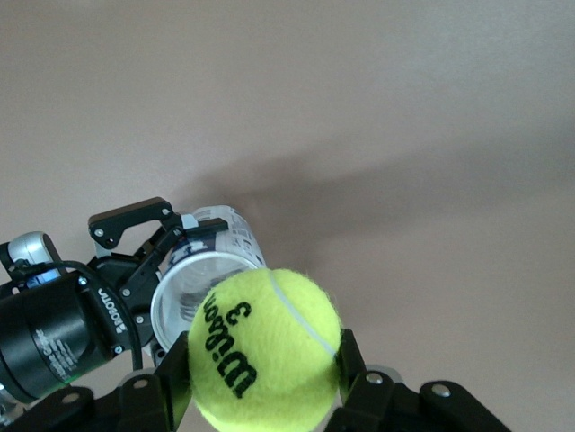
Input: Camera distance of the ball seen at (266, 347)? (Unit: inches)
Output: 4.8 inches
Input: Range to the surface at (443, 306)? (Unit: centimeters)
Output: 41.1 centimeters
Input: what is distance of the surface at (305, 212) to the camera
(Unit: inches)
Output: 16.2 inches
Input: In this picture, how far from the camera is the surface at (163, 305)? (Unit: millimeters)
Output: 223 millimeters
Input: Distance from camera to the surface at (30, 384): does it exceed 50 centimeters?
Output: Nope
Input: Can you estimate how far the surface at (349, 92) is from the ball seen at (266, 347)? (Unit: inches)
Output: 12.3 inches
